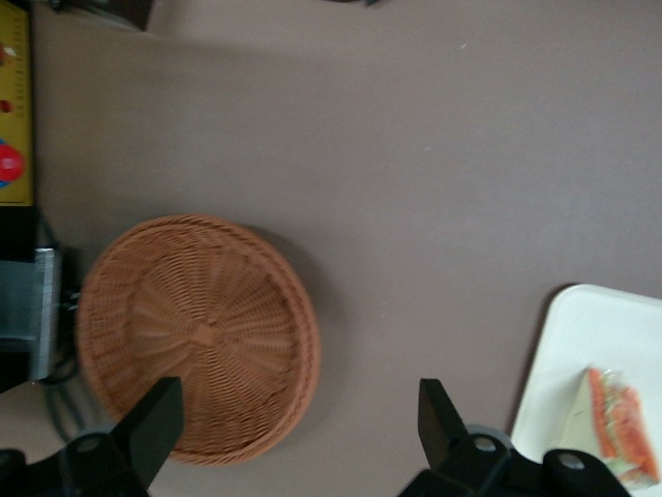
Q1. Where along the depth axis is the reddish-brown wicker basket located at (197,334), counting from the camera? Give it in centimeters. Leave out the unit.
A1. 49.1

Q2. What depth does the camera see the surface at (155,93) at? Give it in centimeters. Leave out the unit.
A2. 47.9

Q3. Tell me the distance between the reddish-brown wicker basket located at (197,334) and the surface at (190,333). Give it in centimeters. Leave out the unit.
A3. 0.8

